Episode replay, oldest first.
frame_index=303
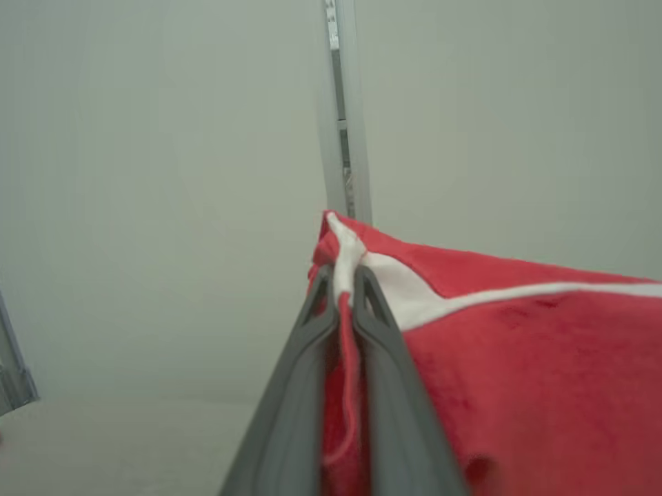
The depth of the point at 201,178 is 701 millimetres.
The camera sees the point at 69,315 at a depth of 868 millimetres.
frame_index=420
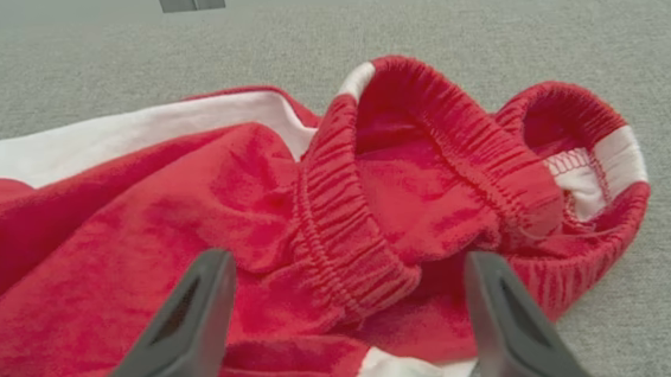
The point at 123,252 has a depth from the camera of 147 millimetres.
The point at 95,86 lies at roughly 290 millimetres from the camera.
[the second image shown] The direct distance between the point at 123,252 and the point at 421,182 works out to 81 millimetres.
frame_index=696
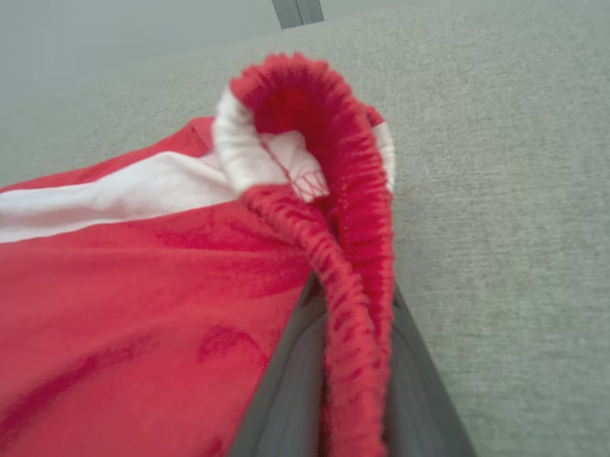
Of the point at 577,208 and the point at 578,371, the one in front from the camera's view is the point at 578,371.
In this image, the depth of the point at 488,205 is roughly 113 millimetres.
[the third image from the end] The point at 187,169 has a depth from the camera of 704 millimetres.
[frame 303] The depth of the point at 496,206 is 575 millimetres.
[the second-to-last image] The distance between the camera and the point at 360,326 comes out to 144 millimetres.
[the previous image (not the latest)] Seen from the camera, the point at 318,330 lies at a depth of 135 millimetres.
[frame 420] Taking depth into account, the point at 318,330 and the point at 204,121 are 85 millimetres apart.
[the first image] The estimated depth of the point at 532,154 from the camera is 547 millimetres.
